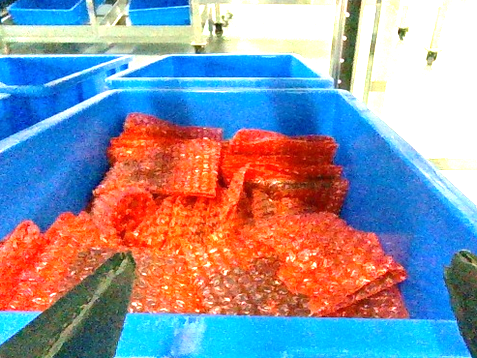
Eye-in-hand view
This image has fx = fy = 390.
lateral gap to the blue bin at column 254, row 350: Left: 0.8 centimeters
